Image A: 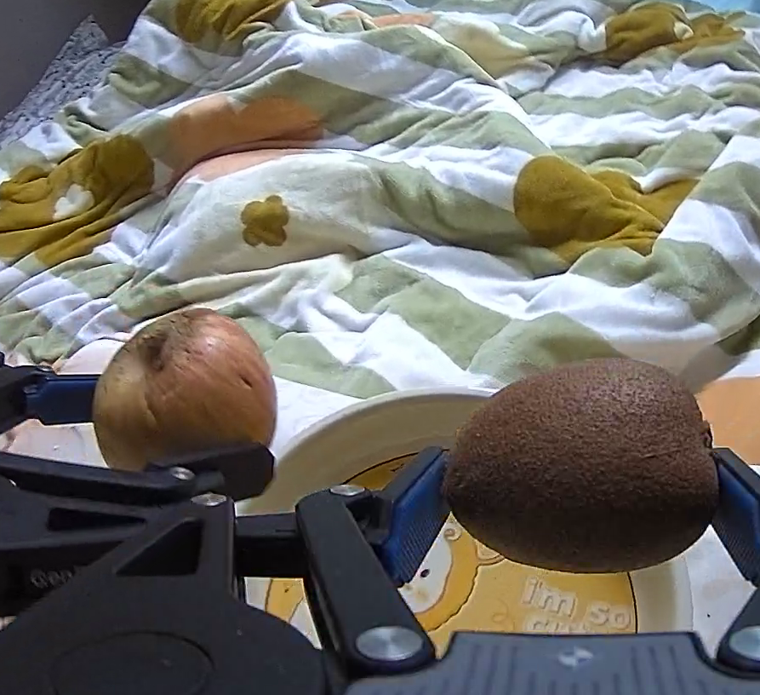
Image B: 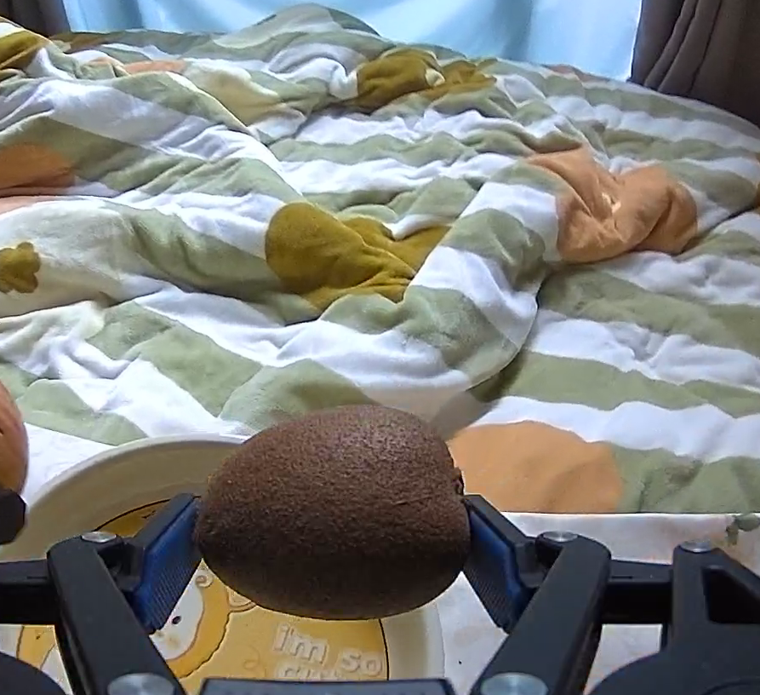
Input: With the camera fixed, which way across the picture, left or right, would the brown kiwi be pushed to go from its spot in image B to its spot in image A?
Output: Right.
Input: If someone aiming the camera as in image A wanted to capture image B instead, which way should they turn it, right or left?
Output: Right.
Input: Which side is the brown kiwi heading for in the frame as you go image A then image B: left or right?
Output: Left.
